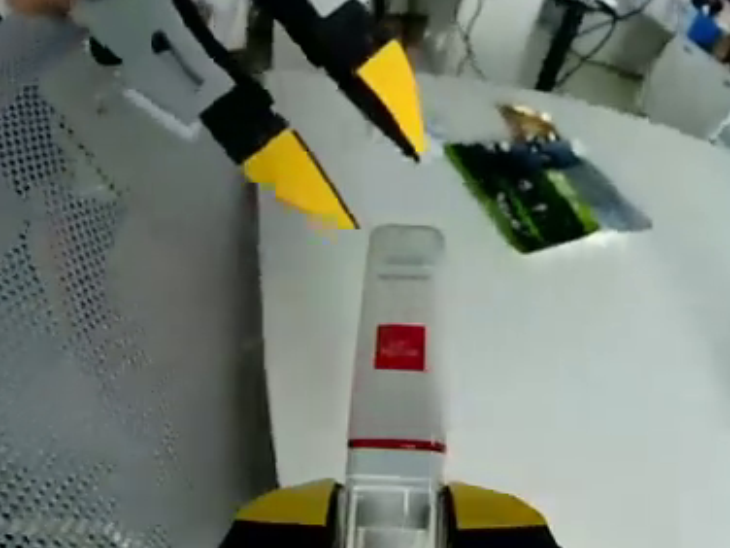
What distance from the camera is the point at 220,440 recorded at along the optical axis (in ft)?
0.523

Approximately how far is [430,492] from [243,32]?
2.066m

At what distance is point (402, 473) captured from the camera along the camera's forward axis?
0.101 metres

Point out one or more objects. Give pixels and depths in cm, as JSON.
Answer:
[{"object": "slim white tube", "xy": [398, 372], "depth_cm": 11.7}]

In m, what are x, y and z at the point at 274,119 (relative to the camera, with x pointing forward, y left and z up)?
(0.130, 0.031, 0.052)

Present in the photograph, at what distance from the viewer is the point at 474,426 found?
0.583 ft

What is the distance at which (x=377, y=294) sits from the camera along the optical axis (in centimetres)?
13.5

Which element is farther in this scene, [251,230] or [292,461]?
[251,230]

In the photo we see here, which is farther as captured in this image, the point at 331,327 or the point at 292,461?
the point at 331,327

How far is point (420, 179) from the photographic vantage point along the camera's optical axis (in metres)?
0.279

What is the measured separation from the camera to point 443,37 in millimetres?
1613

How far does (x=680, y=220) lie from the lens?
0.320 metres

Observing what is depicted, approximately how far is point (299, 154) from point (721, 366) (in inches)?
12.71

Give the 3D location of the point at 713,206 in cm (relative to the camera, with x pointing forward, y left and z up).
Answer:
(36.2, -41.7, 8.9)

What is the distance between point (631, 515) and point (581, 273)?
0.159 metres

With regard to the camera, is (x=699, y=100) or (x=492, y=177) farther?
(x=699, y=100)

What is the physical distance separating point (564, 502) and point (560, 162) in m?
0.277

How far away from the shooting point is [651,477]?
0.167m
